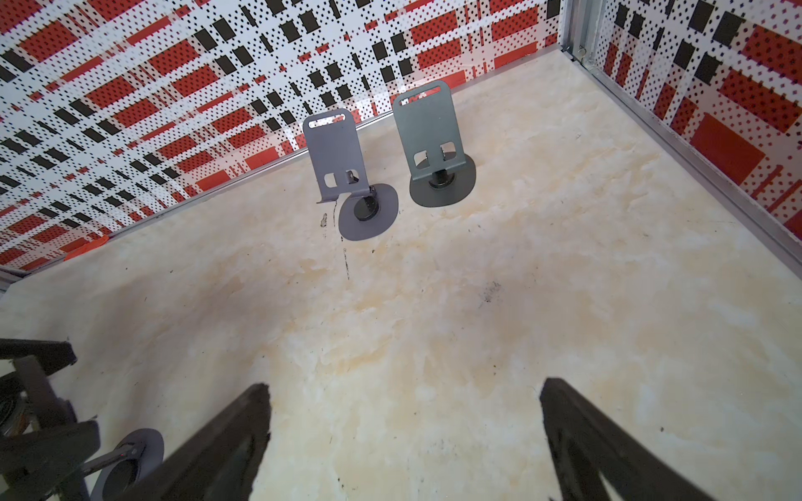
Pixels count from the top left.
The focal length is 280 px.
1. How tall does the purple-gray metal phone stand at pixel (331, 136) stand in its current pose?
Approximately 109 mm.
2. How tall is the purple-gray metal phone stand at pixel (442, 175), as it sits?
Approximately 99 mm.
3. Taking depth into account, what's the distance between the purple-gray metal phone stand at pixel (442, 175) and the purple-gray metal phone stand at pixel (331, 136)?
Approximately 136 mm.
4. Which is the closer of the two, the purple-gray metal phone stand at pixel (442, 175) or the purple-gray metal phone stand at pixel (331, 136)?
The purple-gray metal phone stand at pixel (331, 136).
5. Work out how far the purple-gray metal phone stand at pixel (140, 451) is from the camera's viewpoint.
Approximately 289 mm.
